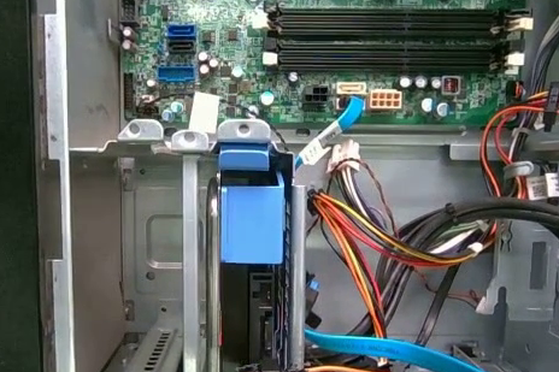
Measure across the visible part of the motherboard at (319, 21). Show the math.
Real size ~ 23.5 cm
Edge pixels: (121, 21), (528, 21)
Size in pixels = 528 - 121 = 407 px
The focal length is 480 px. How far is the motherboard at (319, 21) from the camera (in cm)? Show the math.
Depth = focal length * real size / size in pixels = 480 * 23.5 / 407 = 27.7 cm
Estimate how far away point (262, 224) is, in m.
0.16
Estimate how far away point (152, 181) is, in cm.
31.5
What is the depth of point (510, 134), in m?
0.29
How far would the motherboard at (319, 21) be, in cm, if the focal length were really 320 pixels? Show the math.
Depth = focal length * real size / size in pixels = 320 * 23.5 / 407 = 18.5 cm
